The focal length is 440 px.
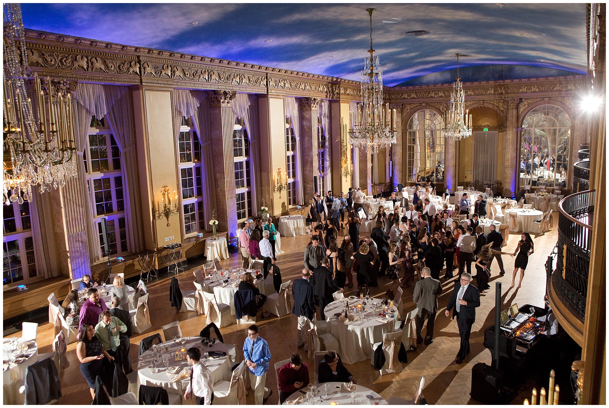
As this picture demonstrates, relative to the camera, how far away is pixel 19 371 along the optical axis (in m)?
5.93

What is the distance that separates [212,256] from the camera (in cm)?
1212

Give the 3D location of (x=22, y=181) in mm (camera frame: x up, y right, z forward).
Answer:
(271, -3414, 5277)

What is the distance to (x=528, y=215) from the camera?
14.2 metres

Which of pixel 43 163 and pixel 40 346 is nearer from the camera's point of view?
pixel 43 163

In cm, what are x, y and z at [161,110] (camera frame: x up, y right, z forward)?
(232, -357, 1089)

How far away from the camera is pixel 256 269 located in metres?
9.43

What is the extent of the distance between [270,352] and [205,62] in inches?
322

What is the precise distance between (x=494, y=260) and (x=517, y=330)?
231 inches

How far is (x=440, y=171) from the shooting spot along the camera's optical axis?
22.2 m

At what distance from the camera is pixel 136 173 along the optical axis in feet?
35.1

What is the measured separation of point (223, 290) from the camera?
8383 millimetres

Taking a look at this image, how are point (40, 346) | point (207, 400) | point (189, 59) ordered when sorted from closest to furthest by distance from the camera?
point (207, 400), point (40, 346), point (189, 59)

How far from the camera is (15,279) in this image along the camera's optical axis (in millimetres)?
8742

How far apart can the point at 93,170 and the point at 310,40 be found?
5.99m

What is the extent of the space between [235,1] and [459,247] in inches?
276

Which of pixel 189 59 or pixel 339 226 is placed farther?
pixel 339 226

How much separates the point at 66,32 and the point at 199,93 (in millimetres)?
4540

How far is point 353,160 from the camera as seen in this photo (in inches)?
802

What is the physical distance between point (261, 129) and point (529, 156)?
1271cm

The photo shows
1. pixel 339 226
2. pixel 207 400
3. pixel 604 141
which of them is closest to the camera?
pixel 604 141

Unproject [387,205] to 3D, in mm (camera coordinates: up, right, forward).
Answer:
(-75, 3163, 16562)
